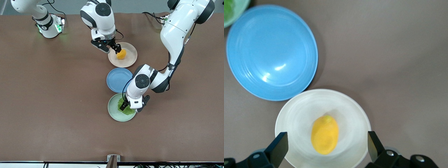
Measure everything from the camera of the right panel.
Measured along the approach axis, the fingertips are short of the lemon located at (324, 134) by 10.9 centimetres.
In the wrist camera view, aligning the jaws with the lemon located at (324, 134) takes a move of 1.3 centimetres to the left and 5.6 centimetres down.
